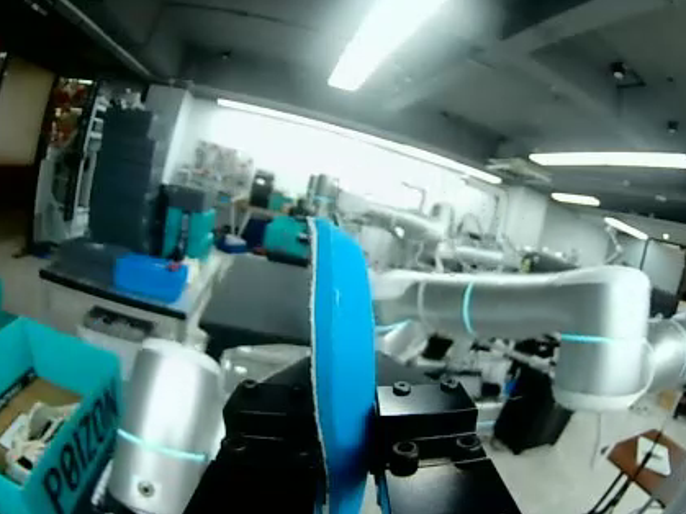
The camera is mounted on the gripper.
Query: How far is it from point (192, 351) over to point (534, 500)? In m, please.
Result: 2.04m or so.
Query: How far into the scene is point (282, 146), counting from the camera? In m, please.
Result: 4.88m or so.
Query: How far apart are point (282, 146) and point (539, 144) in real space, point to point? In m, please.
Result: Looks like 3.79m.
Query: What's the 3D distance point (239, 103) to point (189, 403)? In m, please.
Result: About 5.10m, straight-line.
